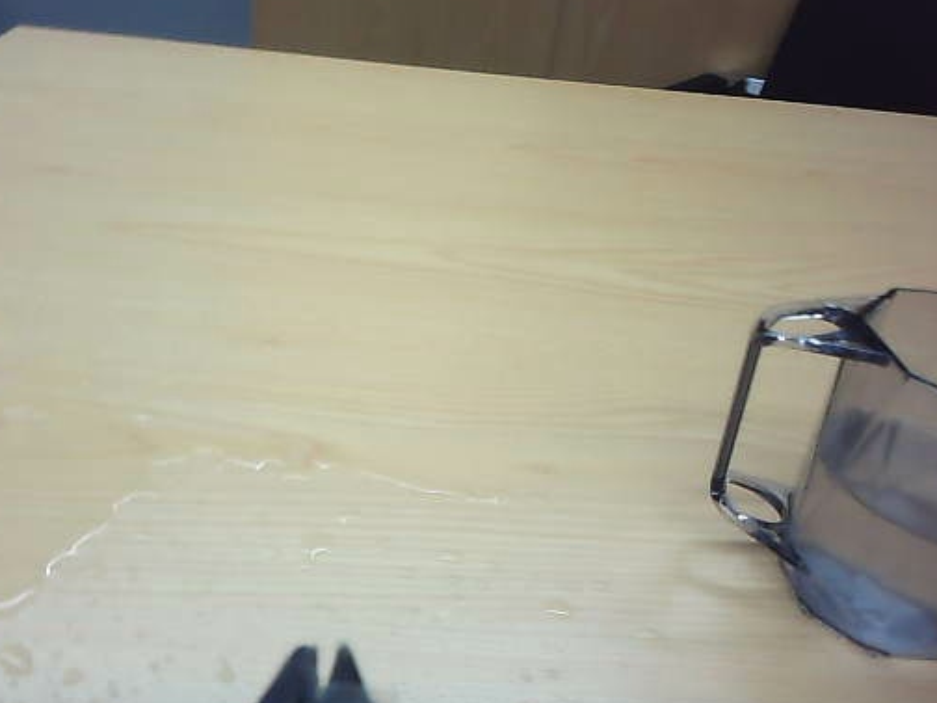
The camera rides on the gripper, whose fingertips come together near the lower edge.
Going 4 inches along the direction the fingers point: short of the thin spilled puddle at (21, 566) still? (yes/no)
yes
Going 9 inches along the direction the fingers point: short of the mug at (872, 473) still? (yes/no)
no
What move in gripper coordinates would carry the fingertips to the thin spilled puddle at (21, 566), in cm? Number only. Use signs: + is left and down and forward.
12.0, 12.2, 14.5
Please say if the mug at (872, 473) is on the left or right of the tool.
right
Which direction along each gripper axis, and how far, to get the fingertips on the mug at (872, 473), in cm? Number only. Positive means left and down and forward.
-14.8, 7.9, 14.1
